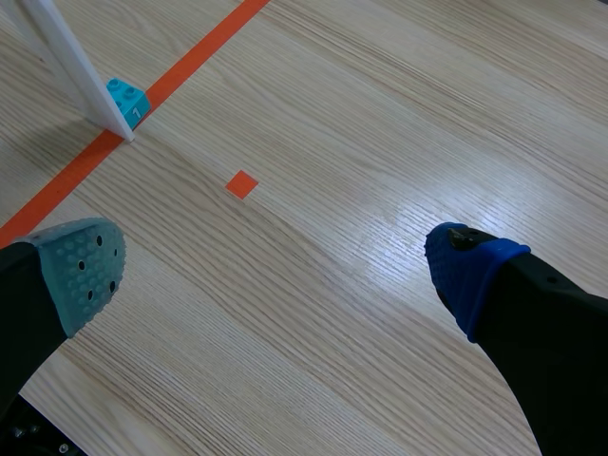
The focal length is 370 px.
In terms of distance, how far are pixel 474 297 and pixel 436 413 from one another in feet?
0.669

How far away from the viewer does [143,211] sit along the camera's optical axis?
29.2 centimetres

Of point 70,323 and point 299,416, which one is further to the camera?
point 299,416

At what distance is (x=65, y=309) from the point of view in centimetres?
8.7

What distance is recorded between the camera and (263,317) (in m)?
0.271

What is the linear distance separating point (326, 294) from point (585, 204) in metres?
0.238

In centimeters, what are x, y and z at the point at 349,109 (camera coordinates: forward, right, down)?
(33.5, 3.5, -10.5)

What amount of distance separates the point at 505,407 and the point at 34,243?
293mm

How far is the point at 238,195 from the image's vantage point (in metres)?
0.302

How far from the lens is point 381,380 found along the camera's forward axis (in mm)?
260

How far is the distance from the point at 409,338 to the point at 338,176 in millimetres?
140

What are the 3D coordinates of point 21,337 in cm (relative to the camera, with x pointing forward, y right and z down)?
(7.7, -6.1, 2.4)

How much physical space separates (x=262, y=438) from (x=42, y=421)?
0.145 m

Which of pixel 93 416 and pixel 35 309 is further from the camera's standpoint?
pixel 93 416

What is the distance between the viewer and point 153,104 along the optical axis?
325 millimetres

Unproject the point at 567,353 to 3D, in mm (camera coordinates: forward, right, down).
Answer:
(67, 47, 23)

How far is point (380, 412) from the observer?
253 mm

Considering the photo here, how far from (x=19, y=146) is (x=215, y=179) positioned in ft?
0.544

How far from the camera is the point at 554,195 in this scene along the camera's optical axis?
0.317 metres

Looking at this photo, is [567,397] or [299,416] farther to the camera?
[299,416]

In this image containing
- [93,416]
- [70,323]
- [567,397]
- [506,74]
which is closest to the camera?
[567,397]

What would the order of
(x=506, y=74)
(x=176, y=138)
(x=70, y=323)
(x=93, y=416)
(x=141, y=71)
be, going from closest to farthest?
1. (x=70, y=323)
2. (x=93, y=416)
3. (x=176, y=138)
4. (x=141, y=71)
5. (x=506, y=74)

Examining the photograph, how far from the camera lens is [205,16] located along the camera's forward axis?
0.362 meters
